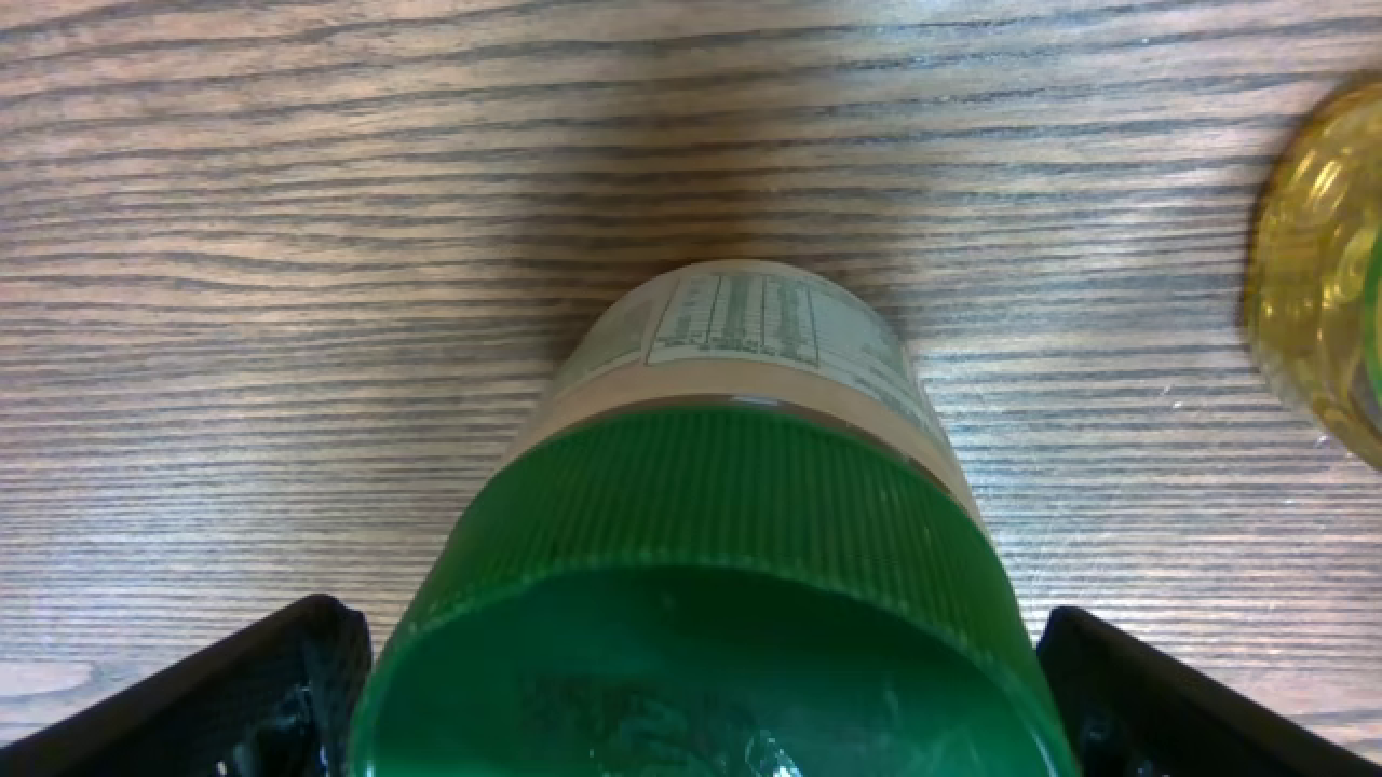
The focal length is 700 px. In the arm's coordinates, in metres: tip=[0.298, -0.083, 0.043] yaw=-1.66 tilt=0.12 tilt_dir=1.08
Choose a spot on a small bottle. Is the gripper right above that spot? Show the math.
Small bottle: pixel (1311, 311)
Spot straight below the gripper: (717, 455)
Gap right in the image ~ 0.091 m
Gap up in the image ~ 0.038 m
Image right, in the arm's axes = (cos(yaw), sin(yaw)) = (cos(-1.66), sin(-1.66)) = (-0.089, -0.996)
Image up, in the arm's axes = (-sin(yaw), cos(yaw)) = (0.996, -0.089)
Move = gap right * image right + gap up * image up = 0.091 * (-0.089, -0.996) + 0.038 * (0.996, -0.089) = (0.030, -0.094) m
Goal = tip + move = (0.298, -0.083) + (0.030, -0.094) = (0.328, -0.177) m
Length of the move = sqrt(0.030**2 + (-0.094)**2) = 0.099 m
Lined up (within 0.02 m)? 0.099 >= 0.02, so no
